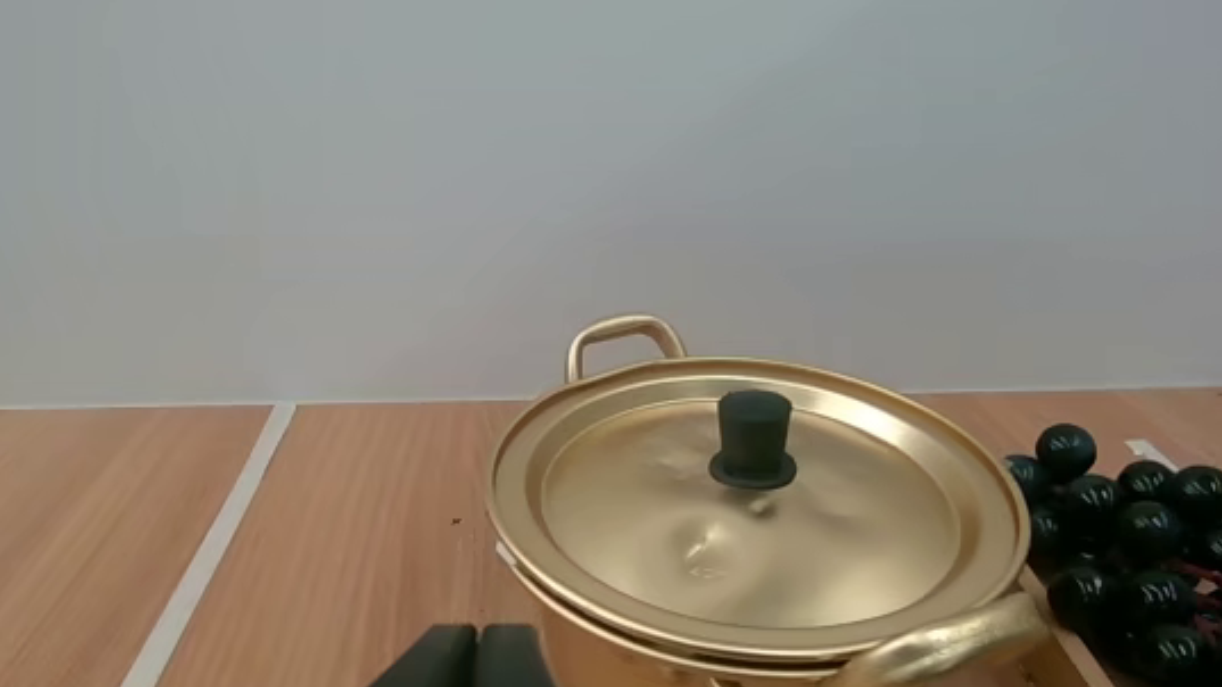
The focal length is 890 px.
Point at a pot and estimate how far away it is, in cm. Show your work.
Location: (758, 549)
Edge pixels: (491, 491), (1019, 654)
Span in pixels = sqrt((1019 - 491)^2 + (654 - 491)^2) = 553 px
Physical span: about 15.8 cm
Depth = focal length * physical span / span in pixels = 890 * 15.8 / 553 = 25.4 cm
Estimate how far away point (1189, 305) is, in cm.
48.2
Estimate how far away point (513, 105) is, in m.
0.423
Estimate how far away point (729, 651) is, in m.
0.222
